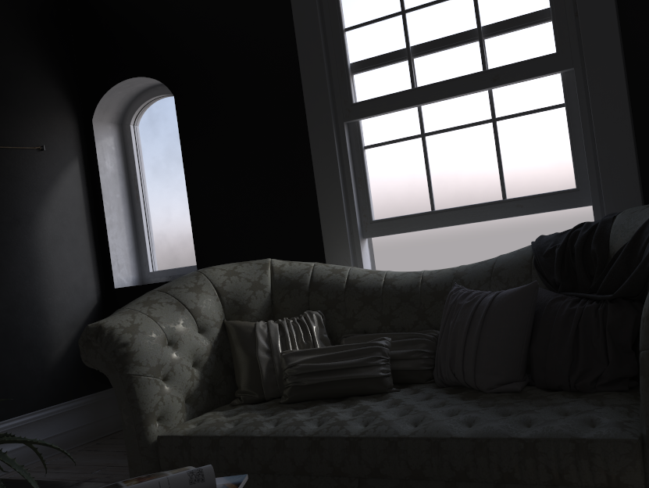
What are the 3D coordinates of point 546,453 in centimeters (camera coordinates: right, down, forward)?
(71, 67, 220)

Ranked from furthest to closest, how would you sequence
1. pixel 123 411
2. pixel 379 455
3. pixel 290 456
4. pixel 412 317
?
pixel 412 317, pixel 123 411, pixel 290 456, pixel 379 455

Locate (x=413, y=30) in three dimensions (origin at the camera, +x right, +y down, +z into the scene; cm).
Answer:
(52, -124, 402)

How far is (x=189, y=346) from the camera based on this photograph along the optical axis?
339cm

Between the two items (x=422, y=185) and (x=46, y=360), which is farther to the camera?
(x=46, y=360)

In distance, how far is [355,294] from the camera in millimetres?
3622

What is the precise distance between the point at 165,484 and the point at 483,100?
3.10 m

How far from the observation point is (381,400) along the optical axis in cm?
303

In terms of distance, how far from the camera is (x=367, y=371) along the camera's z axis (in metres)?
3.10

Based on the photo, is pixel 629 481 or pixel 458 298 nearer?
pixel 629 481

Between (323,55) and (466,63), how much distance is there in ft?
2.95

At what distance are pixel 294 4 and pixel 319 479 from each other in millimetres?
2932

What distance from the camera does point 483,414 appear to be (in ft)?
8.19

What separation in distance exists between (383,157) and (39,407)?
2892mm

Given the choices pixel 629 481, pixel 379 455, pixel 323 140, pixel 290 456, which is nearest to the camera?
pixel 629 481

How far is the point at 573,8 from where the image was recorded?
11.7 ft

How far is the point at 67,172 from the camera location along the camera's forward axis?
5.27 m

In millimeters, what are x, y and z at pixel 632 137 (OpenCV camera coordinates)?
(1543, -533, 3426)

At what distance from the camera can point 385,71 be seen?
412cm

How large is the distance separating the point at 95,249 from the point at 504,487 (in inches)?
157

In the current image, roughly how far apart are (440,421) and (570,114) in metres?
1.97

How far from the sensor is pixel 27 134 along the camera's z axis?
16.4 ft

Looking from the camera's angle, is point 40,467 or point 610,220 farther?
point 40,467
